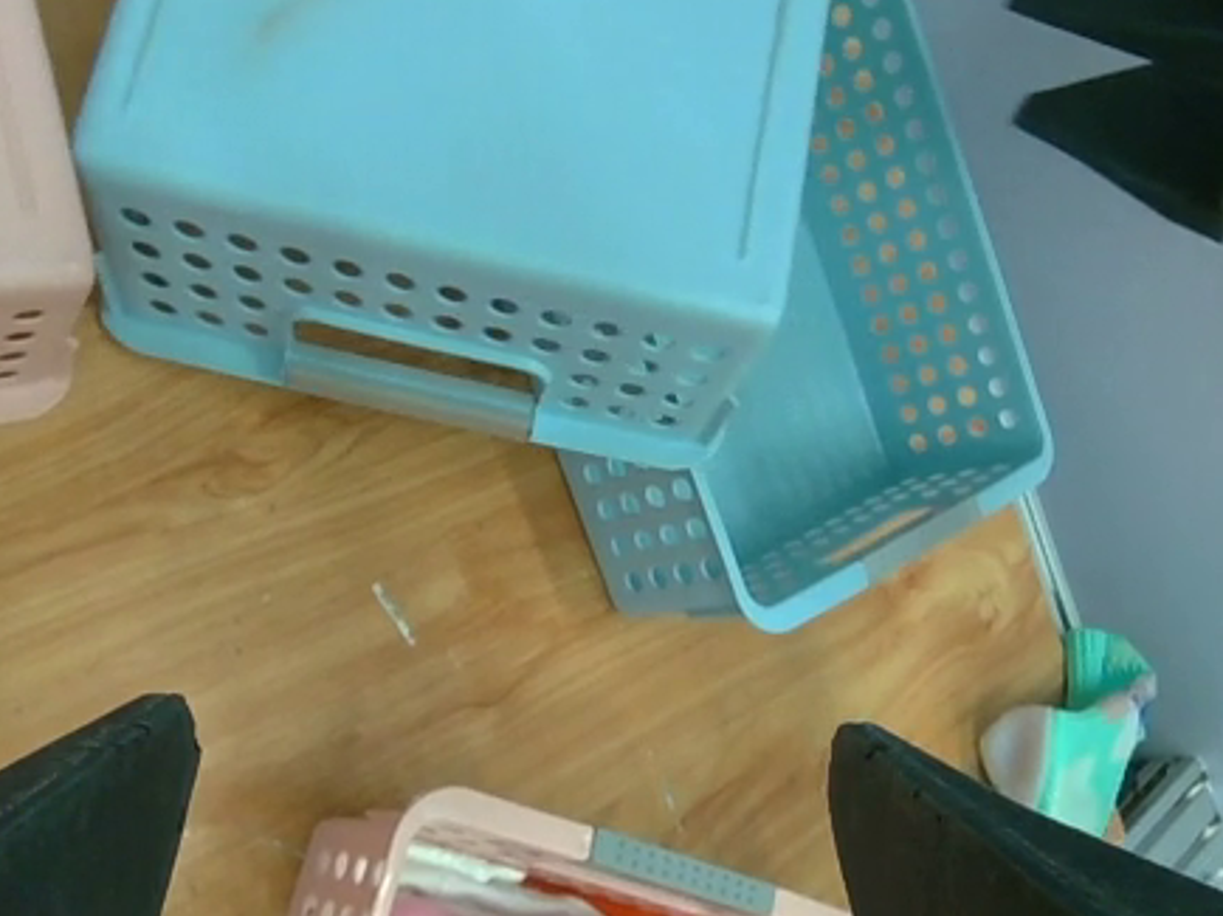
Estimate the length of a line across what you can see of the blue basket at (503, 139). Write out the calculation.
Physical span ≈ 18.8 cm
Opposite edges: (89, 103), (799, 196)
Span in pixels = √((799 − 89)² + (196 − 103)²) = 716 px
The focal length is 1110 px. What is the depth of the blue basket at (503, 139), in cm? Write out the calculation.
Distance = focal length × physical span ÷ span in pixels = 1110 × 18.8 ÷ 716 = 29.1 cm
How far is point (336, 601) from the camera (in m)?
0.387
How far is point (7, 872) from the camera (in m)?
0.095
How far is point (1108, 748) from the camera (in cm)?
55.7
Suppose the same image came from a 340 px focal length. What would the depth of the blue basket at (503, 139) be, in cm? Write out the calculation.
Distance = focal length × physical span ÷ span in pixels = 340 × 18.8 ÷ 716 = 8.9 cm
